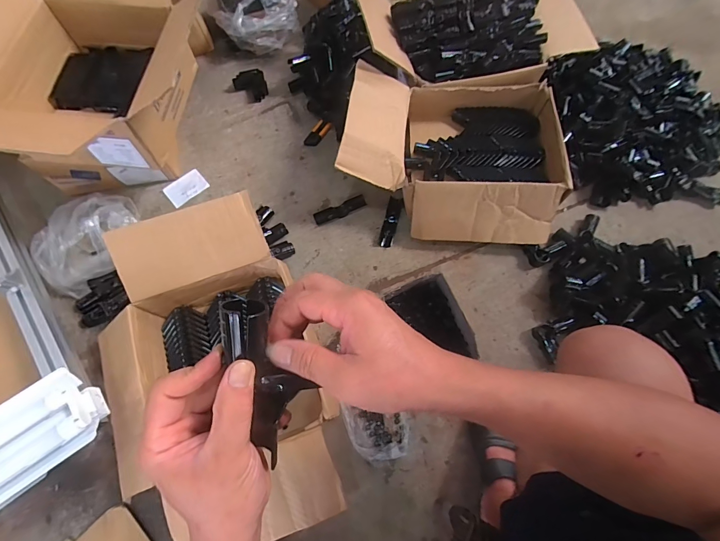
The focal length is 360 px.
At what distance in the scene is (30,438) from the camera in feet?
1.714

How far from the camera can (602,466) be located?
260 mm

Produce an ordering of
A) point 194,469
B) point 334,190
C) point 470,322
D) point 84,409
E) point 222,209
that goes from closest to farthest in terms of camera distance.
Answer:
point 194,469 < point 84,409 < point 222,209 < point 470,322 < point 334,190

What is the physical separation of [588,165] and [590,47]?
0.305m

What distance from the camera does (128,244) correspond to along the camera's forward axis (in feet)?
2.108

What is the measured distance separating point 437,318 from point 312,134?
573 mm

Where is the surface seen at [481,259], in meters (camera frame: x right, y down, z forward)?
(0.278, -0.024, 0.820)

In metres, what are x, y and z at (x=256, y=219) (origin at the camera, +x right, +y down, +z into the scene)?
(-0.197, -0.097, 0.678)

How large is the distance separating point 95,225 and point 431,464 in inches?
30.85

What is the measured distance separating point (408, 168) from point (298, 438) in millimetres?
632

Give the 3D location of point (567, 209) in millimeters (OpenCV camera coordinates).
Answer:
(511, -151, 885)

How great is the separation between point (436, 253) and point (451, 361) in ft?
1.919

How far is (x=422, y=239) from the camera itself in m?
0.799

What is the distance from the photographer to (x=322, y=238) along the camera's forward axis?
842 millimetres

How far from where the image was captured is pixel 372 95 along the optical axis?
0.779m

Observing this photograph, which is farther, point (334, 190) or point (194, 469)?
point (334, 190)

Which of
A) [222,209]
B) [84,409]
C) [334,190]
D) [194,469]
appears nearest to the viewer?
[194,469]

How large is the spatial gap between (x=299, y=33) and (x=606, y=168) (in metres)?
0.926

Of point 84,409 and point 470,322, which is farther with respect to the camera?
point 470,322

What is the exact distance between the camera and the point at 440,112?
0.883 meters

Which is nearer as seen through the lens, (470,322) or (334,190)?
(470,322)

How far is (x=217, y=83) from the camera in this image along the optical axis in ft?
3.344

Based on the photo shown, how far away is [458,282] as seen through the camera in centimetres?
79.7
